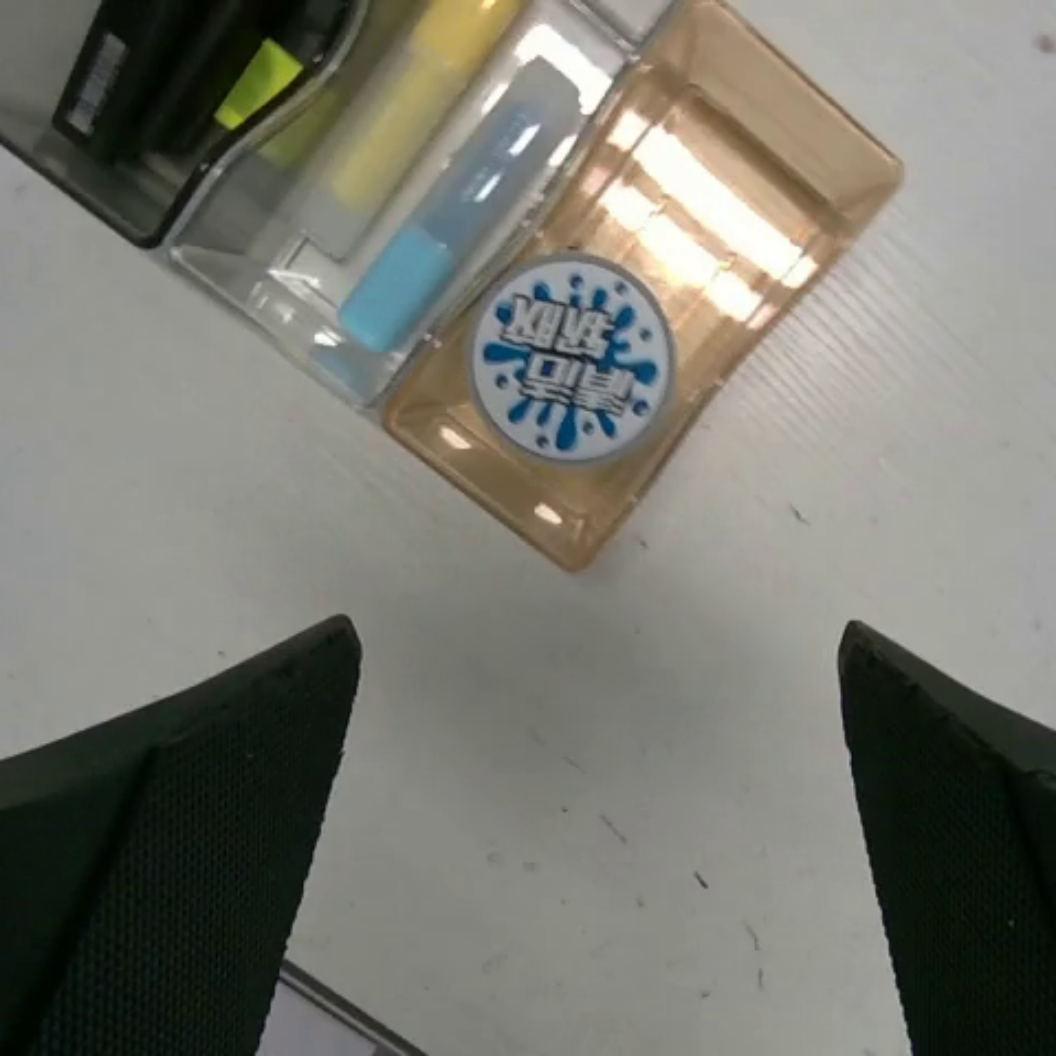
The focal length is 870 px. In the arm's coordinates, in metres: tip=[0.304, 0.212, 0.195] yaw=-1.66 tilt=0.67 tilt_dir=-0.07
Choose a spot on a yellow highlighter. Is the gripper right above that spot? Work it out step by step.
Yellow highlighter: pixel (419, 82)
Going straight down, the gripper lands at: (622, 489)
Gap right in the image ≈ -0.070 m
Gap up in the image ≈ 0.137 m
Image right, in the arm's axes = (cos(yaw), sin(yaw)) = (cos(-1.66), sin(-1.66)) = (-0.089, -0.996)
Image up, in the arm's axes = (-sin(yaw), cos(yaw)) = (0.996, -0.089)
Move = gap right × image right + gap up × image up = -0.070 × (-0.089, -0.996) + 0.137 × (0.996, -0.089) = (0.143, 0.058) m
Goal = tip + move = (0.304, 0.212) + (0.143, 0.058) = (0.447, 0.270) m
Length of the move = √(0.143² + 0.058²) = 0.154 m
Lined up (within 0.02 m)? 0.154 ≥ 0.02, so no
